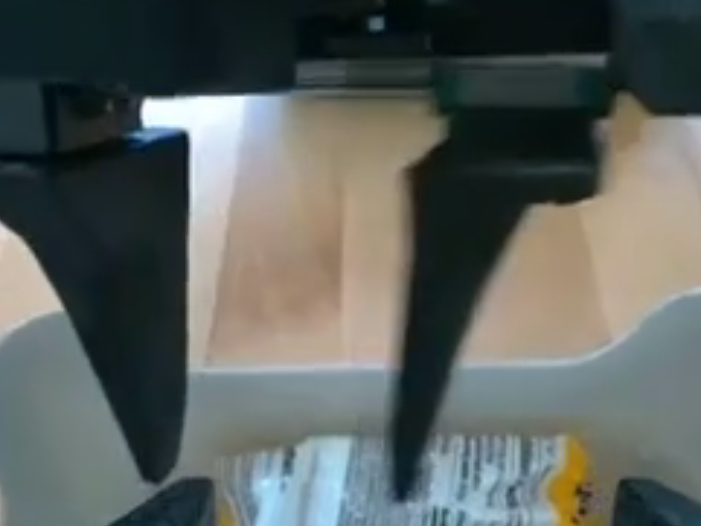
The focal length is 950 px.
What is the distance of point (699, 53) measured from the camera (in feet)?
0.451

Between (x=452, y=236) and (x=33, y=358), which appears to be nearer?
(x=452, y=236)

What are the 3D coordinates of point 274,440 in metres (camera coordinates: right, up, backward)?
(-0.022, -0.050, -0.262)

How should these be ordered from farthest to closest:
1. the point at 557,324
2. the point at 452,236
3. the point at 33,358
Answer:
the point at 557,324
the point at 33,358
the point at 452,236

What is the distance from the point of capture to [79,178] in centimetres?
16.4

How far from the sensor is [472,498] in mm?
255

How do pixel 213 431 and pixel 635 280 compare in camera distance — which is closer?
pixel 213 431

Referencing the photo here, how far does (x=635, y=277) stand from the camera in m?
0.346

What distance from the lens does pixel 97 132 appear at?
17.2cm

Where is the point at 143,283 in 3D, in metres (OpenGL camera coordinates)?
(-0.040, -0.004, -0.182)

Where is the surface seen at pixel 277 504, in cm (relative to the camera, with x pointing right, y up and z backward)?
(-2.0, -6.6, -25.2)

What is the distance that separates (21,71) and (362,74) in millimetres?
70

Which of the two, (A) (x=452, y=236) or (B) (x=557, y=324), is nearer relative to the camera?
(A) (x=452, y=236)

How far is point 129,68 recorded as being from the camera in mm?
110

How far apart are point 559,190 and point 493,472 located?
0.127m

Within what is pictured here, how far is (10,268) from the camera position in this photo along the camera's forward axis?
38.3 cm

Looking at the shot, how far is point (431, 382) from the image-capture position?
0.582ft

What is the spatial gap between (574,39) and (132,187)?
83 mm

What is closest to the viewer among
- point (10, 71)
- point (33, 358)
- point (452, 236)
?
point (10, 71)

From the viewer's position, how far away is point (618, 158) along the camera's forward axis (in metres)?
0.398

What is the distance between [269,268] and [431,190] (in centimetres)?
21.4

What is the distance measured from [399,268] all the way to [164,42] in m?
0.257

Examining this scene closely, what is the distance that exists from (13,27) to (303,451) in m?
0.172
